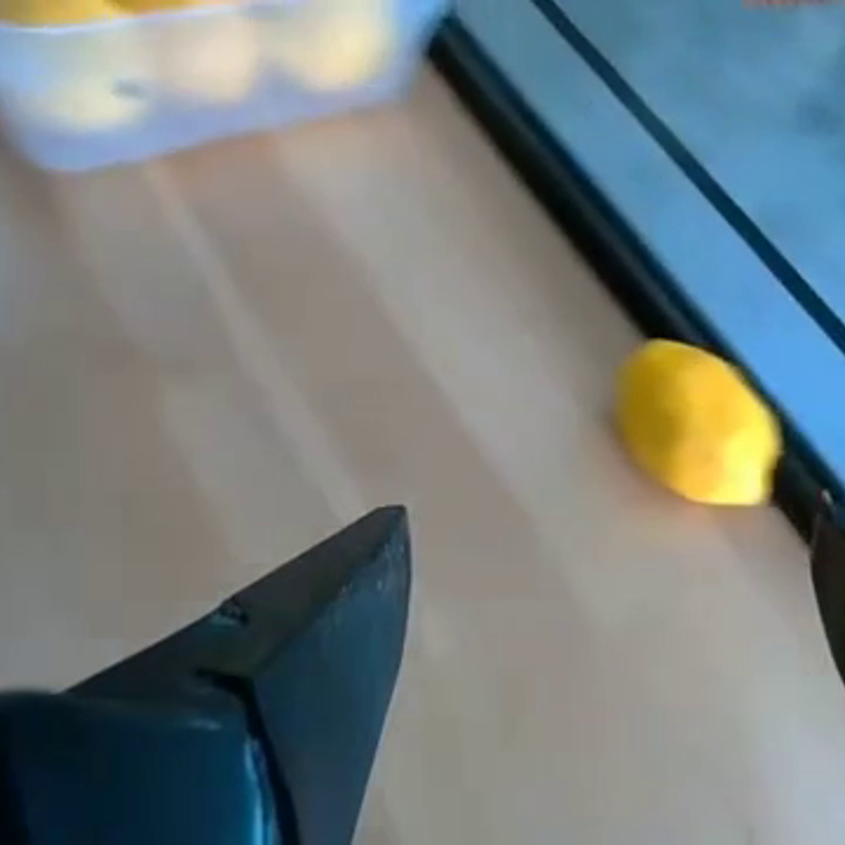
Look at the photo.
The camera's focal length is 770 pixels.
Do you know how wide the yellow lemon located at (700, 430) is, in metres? roughly 0.064 metres
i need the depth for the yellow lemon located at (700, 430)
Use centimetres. roughly 27.6 centimetres
